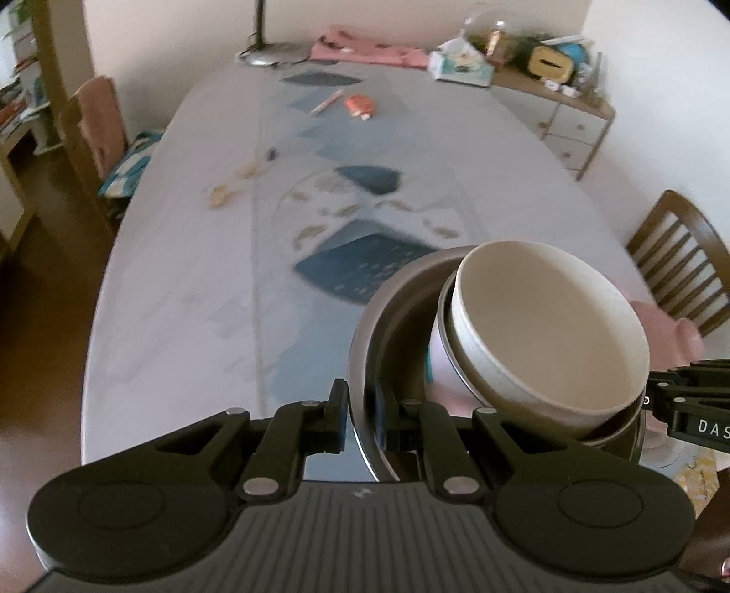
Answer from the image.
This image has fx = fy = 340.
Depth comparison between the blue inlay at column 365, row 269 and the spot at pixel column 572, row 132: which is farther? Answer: The spot at pixel column 572, row 132
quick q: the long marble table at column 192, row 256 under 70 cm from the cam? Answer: Yep
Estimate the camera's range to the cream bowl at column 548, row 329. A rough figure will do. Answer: 16 cm
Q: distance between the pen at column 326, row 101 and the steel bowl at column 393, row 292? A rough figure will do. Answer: 59 cm
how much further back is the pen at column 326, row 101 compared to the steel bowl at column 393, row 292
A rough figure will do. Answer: 42 cm
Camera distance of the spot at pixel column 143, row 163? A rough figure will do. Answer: 82 cm
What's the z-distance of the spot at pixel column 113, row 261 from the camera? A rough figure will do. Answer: 34 cm
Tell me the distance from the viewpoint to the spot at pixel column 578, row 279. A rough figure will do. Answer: 16 cm
